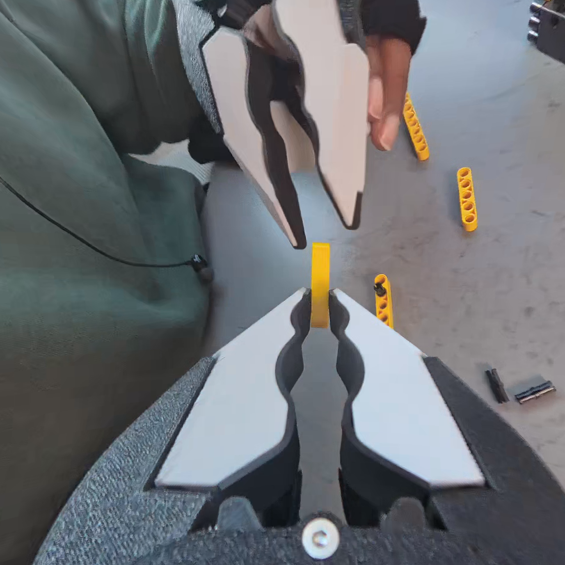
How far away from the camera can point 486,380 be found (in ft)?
0.47

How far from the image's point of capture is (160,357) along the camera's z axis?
9.04 inches

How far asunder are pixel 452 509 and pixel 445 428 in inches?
0.72

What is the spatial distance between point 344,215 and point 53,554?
0.13 meters

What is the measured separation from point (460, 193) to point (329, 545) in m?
0.20

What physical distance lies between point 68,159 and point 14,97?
0.04 meters

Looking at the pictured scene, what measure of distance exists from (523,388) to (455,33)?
26.2 centimetres

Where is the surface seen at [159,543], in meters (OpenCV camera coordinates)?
(-0.020, 0.043, 0.052)

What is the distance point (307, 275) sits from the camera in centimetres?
23.3

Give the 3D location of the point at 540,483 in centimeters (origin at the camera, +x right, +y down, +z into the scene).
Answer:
(4.9, 3.8, 5.3)

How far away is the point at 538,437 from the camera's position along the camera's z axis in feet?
0.40

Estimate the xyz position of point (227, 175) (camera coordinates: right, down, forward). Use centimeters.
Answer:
(-4.8, -9.8, 33.7)

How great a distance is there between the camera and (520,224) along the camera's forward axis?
0.17m

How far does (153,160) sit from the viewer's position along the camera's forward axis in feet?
1.44

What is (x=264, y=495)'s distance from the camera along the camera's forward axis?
0.219ft

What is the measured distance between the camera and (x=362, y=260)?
0.21m

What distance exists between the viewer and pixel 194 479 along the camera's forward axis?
0.204ft
